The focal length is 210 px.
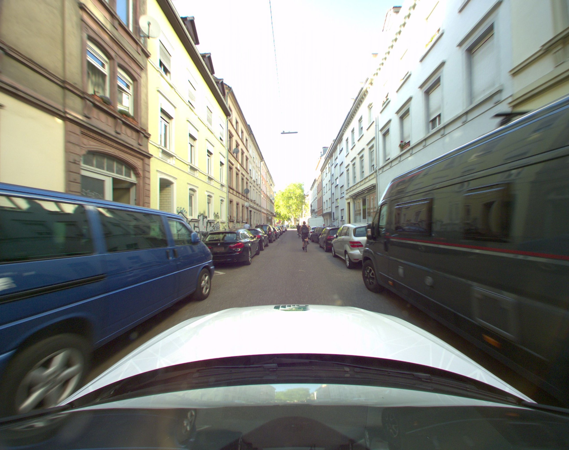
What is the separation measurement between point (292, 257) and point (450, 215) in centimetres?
799

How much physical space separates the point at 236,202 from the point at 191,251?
1989 centimetres

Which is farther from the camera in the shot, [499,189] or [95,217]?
[95,217]

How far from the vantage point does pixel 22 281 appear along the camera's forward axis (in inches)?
62.6

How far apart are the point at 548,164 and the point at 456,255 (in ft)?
3.60

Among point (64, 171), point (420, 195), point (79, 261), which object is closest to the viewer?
point (79, 261)

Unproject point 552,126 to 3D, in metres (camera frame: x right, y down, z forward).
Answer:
(1.80, -0.65, 1.45)

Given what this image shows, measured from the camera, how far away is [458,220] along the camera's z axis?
224 cm

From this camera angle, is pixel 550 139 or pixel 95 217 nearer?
pixel 550 139

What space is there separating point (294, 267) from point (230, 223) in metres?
14.7

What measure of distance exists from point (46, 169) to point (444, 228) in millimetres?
8403

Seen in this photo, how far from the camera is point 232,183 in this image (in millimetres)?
21857

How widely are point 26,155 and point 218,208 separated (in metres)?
12.8

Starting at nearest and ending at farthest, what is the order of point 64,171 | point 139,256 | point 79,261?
point 79,261 → point 139,256 → point 64,171

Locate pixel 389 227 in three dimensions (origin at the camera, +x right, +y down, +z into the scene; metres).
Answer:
(1.79, 0.07, 3.77)

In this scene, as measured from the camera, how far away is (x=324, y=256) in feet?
34.4

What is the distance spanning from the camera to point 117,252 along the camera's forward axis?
2.43 meters

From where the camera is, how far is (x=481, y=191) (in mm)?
1969

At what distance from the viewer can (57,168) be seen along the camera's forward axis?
18.2 ft

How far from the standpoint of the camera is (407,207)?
331cm

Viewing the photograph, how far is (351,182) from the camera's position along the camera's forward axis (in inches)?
815

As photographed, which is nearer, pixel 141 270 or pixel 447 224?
pixel 447 224

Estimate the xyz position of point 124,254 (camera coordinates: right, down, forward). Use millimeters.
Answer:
(-1953, 364, 2538)
